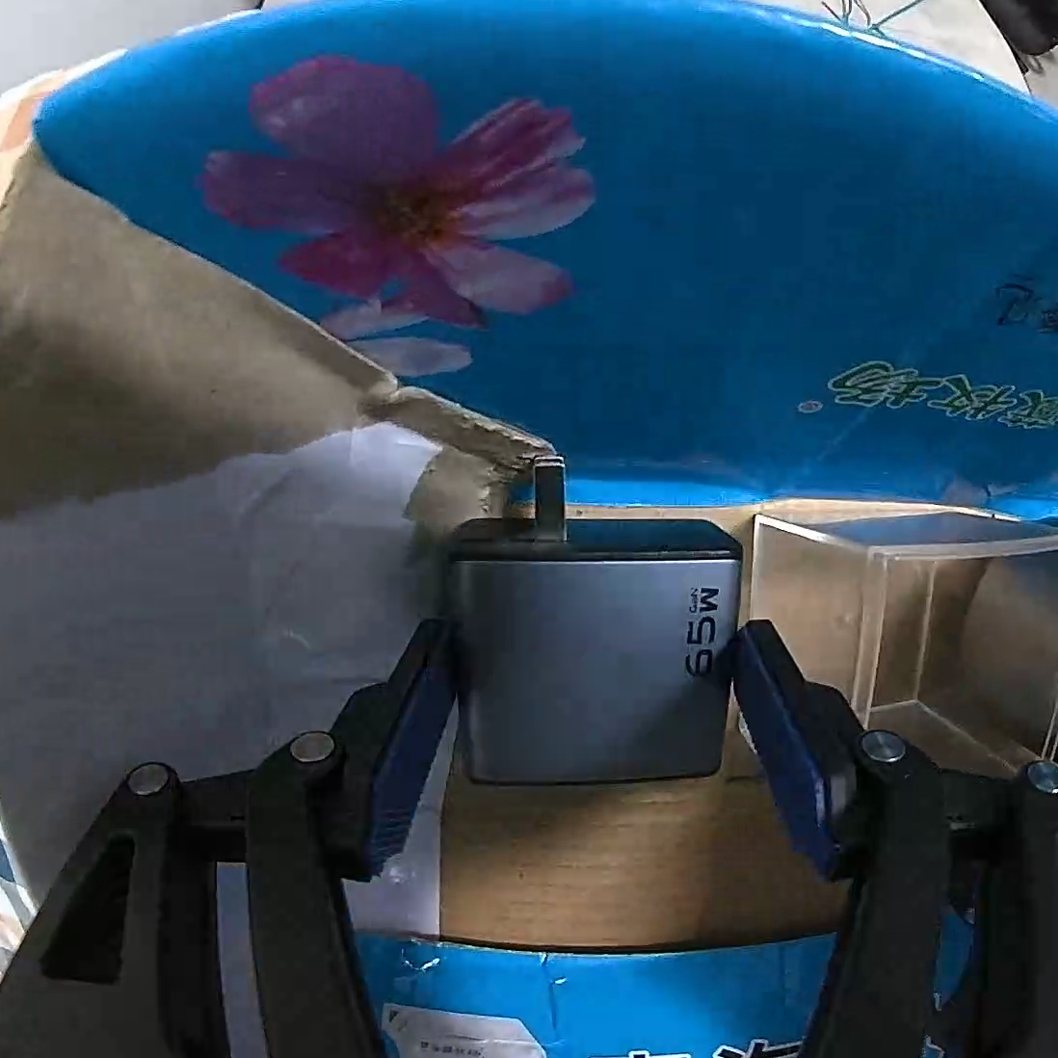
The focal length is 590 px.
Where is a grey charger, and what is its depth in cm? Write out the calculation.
Location: (596, 648)
Opposite edges: (450, 621), (736, 621)
Apparent size = 736 - 450 = 286 px
True size ≈ 5.5 cm
Depth = focal length * true size / apparent size = 590 * 5.5 / 286 = 11.3 cm
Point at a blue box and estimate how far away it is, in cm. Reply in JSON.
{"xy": [780, 204], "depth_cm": 6.1}
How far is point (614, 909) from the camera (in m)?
0.15
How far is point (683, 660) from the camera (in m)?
0.11
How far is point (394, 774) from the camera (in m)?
0.07
